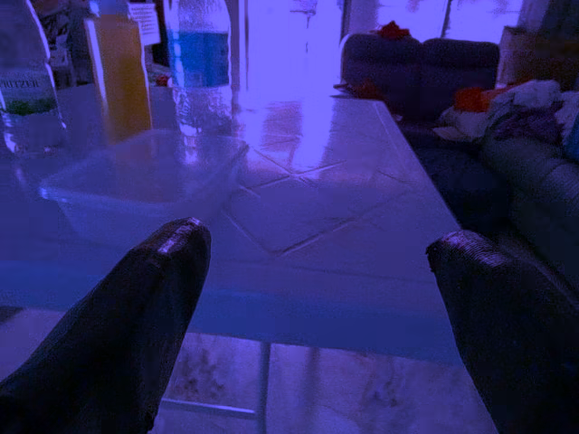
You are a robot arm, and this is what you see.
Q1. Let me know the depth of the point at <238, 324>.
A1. 225 millimeters

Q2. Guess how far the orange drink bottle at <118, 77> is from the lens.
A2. 386 millimeters

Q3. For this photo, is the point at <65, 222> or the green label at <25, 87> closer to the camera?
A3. The point at <65, 222>

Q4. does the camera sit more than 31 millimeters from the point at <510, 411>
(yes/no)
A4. Yes

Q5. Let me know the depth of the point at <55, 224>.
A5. 276 millimeters

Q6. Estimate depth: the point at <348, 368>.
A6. 1020 millimeters

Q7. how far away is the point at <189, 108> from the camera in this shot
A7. 431 millimeters

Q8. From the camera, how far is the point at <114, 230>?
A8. 251 millimeters

